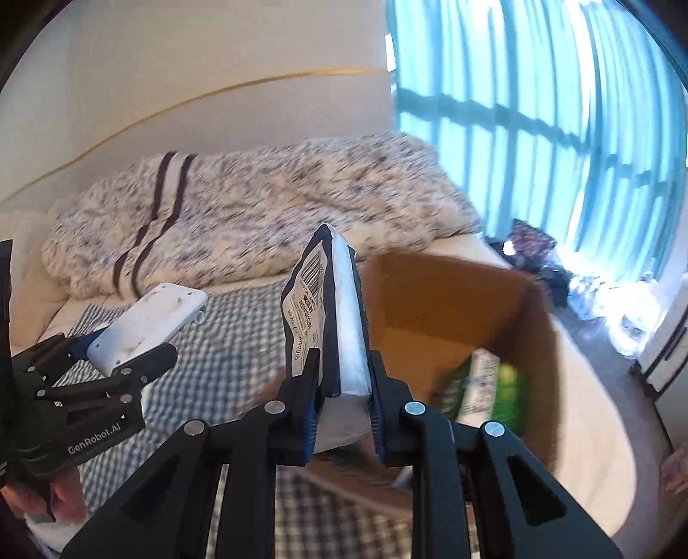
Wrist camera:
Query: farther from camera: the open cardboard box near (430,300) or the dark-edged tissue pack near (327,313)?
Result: the open cardboard box
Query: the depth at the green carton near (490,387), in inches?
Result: 8.7 inches
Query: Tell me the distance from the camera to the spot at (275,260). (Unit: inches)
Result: 22.9 inches
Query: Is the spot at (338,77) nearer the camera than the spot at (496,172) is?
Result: yes
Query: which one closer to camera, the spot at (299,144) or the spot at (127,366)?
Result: the spot at (127,366)
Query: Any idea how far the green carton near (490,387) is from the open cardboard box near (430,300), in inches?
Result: 6.6 inches
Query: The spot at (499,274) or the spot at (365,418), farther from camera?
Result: the spot at (499,274)
